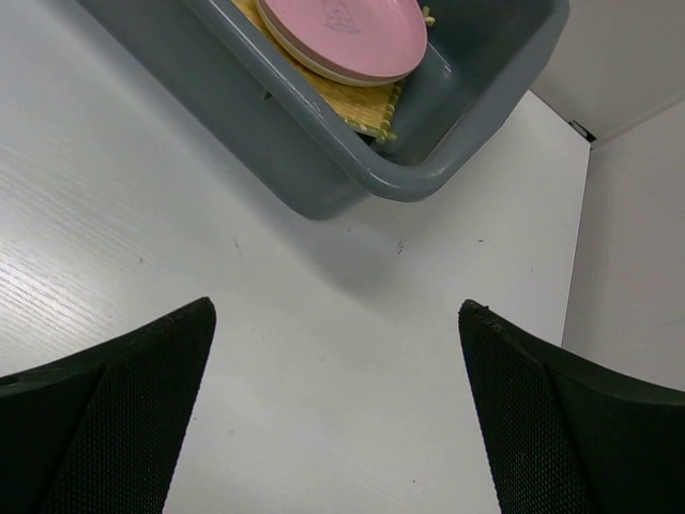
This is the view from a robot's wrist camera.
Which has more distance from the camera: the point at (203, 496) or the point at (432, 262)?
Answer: The farther one is the point at (432, 262).
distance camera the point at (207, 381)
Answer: Roughly 30.2 cm from the viewpoint.
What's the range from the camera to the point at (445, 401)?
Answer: I'd say 38.6 cm.
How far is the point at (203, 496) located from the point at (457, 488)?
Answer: It's about 21.4 cm.
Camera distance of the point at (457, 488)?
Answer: Somewhere near 36.4 cm.
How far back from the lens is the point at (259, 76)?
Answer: About 24.7 cm from the camera.
